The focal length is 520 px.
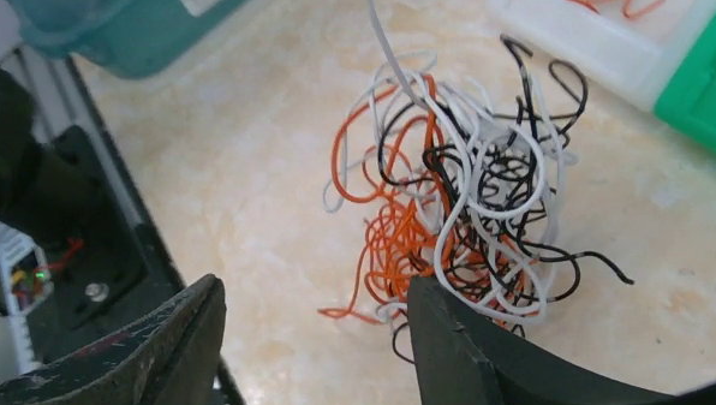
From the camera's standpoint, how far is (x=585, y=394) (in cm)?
6.7

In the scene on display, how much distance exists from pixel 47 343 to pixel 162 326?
0.329 metres

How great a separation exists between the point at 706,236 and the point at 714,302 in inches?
1.30

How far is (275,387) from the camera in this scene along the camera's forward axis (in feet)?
0.962

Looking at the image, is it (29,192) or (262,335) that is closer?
(262,335)

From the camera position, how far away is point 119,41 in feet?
1.367

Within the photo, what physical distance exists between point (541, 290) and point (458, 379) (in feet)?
0.546

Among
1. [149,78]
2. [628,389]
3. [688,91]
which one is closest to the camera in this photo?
[628,389]

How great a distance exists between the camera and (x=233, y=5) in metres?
0.461

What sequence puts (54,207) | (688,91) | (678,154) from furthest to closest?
1. (54,207)
2. (678,154)
3. (688,91)

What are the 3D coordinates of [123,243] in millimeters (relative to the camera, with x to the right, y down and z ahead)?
(-174, 30, 374)

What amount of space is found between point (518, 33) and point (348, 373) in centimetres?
22.4

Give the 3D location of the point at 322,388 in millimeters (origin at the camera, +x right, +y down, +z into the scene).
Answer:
(-20, 103, 284)

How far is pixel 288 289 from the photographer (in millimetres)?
321

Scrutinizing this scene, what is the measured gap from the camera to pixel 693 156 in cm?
27.5

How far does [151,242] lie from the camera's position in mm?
377

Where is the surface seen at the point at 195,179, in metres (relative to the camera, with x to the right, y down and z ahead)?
(-0.125, -0.017, 0.393)

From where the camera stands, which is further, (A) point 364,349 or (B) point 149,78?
(B) point 149,78

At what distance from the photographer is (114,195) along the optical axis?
414mm

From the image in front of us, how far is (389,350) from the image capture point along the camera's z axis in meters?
0.281

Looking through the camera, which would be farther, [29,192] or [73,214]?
[73,214]

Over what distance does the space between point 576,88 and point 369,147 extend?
0.132m

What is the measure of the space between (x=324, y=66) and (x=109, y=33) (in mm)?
175
